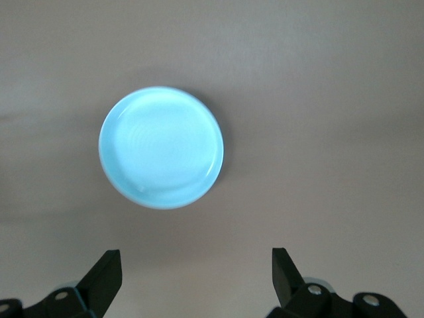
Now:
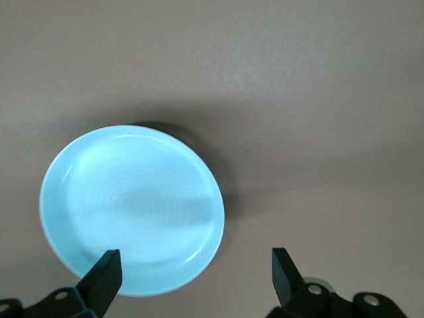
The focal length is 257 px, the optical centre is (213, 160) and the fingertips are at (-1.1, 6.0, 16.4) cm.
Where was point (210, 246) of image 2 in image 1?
[210, 177]
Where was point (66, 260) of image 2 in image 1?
[113, 177]
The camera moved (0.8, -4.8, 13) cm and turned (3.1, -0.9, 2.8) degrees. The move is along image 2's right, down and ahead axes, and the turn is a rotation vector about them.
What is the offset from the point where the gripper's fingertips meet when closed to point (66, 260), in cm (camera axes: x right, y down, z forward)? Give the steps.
Same point in image 1: (113, 177)
Lens distortion: small
Without the rotation = (113, 177) rotated by (-3.1, 0.9, -2.8) degrees = (118, 196)
Disparity in y = 196 - 260 = -64 px
Pixels from centre = 196 - 160 = 36 px
Depth = (focal length × move down - pixels from centre × move ahead) / disparity = (257 × (-4.8) - 36 × 13) / (-64) = (-1233.6 - 468) / (-64) = -1701.6 / (-64) = 26.6 cm
Right of the camera ≈ -15.4 cm
Down from the camera ≈ 10.5 cm
Offset = (right, down, depth) - fingertips = (-15.4, 10.5, 26.6) - (-1.1, 6.0, 16.4) = (-14.3, 4.5, 10.2) cm
If I closed now, would that point be between the fingertips? no
